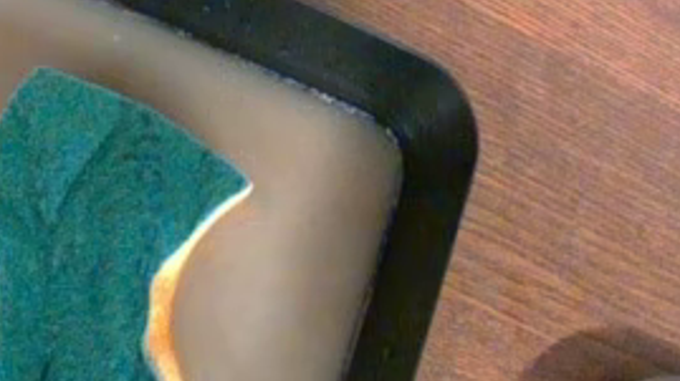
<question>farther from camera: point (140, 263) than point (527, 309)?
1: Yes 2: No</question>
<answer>2: No</answer>
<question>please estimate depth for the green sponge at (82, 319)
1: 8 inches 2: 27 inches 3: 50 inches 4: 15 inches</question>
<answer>1: 8 inches</answer>
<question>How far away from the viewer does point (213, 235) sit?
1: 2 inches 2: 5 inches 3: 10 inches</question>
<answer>3: 10 inches</answer>
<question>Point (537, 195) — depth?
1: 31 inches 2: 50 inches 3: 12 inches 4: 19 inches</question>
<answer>3: 12 inches</answer>
